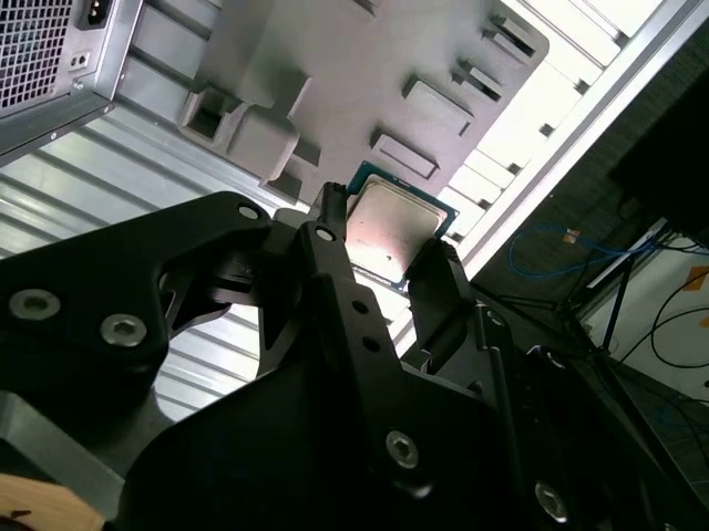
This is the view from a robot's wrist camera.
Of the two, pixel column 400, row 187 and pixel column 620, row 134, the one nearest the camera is pixel column 400, row 187.
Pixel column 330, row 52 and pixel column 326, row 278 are 28.0 centimeters apart.
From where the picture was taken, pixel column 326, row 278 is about 9.2 centimeters away.
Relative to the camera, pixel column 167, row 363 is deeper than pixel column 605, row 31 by 17.4 centimeters.
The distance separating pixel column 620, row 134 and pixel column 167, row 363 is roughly 128.4 centimeters.
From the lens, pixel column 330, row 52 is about 32.2 centimeters away.
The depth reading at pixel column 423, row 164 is 36.1 centimeters.
